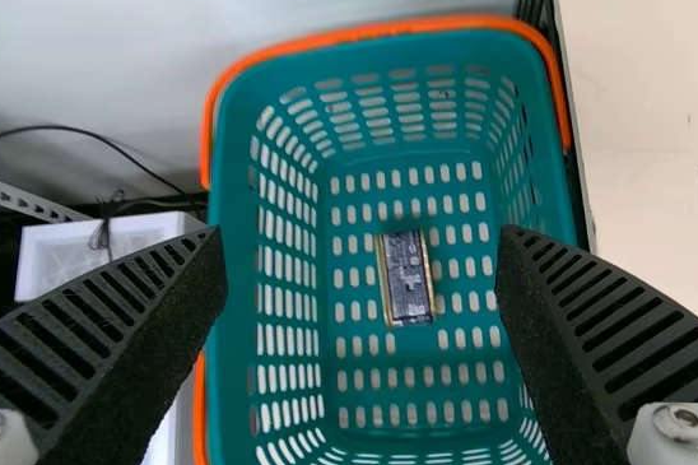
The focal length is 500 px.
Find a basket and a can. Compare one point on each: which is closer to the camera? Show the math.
Basket: at (238, 322), depth ≈ 38.2 cm
Can: at (406, 278), depth ≈ 49.0 cm
Depths: 38.2 < 49.0
Answer: basket
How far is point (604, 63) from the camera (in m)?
0.337
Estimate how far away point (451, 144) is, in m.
0.561
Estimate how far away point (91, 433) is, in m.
0.078
